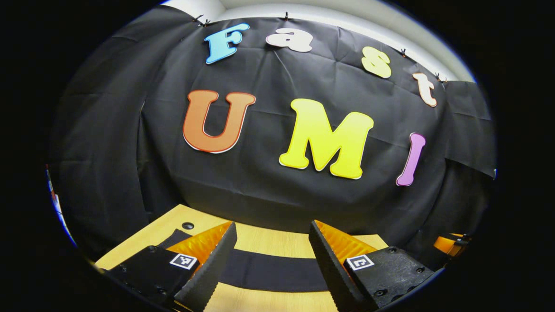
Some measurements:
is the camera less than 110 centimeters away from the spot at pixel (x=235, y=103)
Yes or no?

yes

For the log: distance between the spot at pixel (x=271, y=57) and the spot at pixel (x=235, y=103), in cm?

around 31.3 centimeters

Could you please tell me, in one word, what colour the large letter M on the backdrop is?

Yellow

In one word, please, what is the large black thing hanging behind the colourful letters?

Curtain

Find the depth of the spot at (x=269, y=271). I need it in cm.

around 34.5 centimeters

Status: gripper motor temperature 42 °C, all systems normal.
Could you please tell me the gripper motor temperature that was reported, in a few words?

It is 42 °C.

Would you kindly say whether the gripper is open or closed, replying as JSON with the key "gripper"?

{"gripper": "open"}

